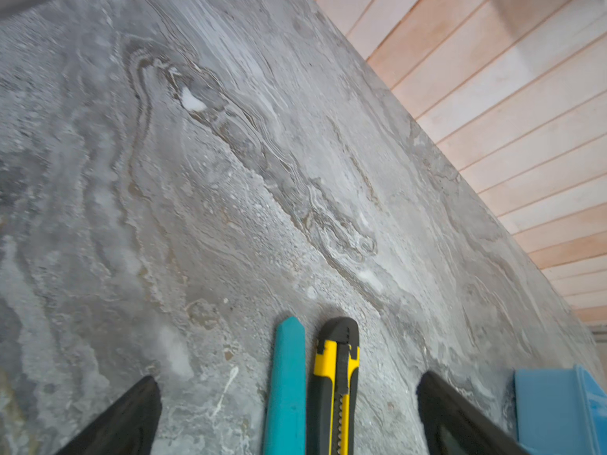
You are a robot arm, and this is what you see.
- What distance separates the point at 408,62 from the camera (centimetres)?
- About 46.3 centimetres.
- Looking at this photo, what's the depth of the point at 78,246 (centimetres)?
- About 14.2 centimetres.
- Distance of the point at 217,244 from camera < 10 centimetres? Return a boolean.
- False
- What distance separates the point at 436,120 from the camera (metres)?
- About 0.512 metres.
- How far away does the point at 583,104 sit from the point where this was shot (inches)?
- About 17.4 inches.
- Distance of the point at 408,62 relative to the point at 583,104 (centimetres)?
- About 27.0 centimetres.
